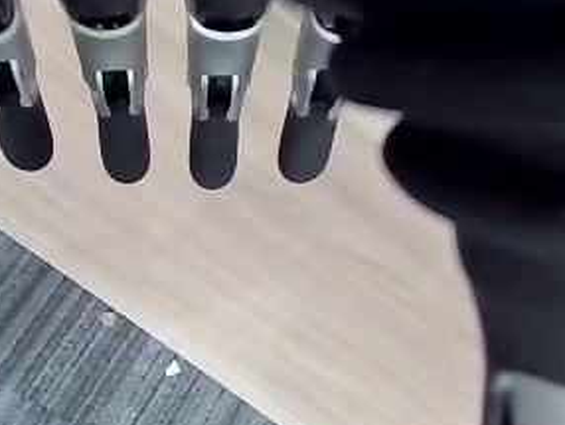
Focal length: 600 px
1. What's the camera depth reading for the spot at pixel [74, 194]?
That's 520 mm.
2. Depth of the spot at pixel [384, 246] minus depth of the spot at pixel [81, 190]?
About 123 mm.
3. What's the camera's distance to the spot at pixel [210, 165]?
163 mm.
4. What's the depth of the spot at pixel [382, 340] in this frame?
Somewhere near 620 mm.
5. I need to know if the spot at pixel [253, 297] is closer than 790 mm to the camera. Answer yes or no.
yes
6. how far is it the spot at pixel [119, 412] to the spot at pixel [74, 194]
That's roughly 212 mm.
